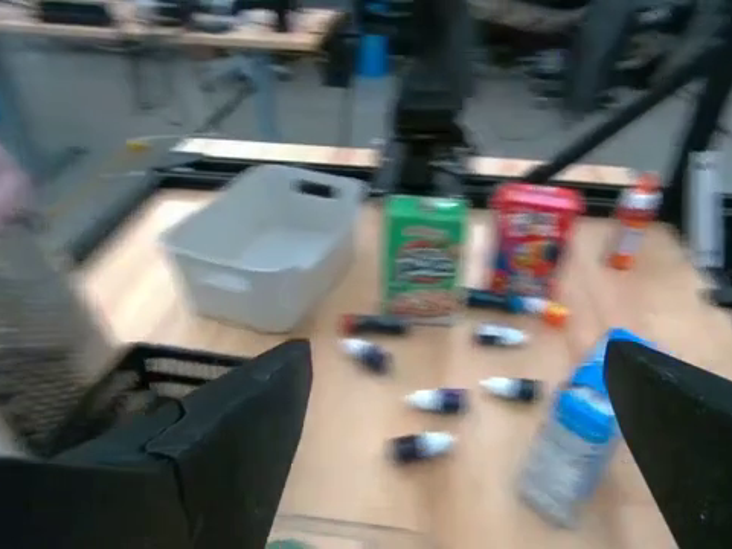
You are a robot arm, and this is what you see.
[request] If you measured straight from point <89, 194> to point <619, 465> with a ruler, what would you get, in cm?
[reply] 268.9
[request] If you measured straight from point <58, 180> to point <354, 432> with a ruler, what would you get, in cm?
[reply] 275.4
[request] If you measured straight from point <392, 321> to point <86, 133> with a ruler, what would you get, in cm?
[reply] 323.4
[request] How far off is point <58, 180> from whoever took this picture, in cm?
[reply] 262.0
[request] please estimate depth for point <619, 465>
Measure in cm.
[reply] 36.2
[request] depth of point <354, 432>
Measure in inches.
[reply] 15.6
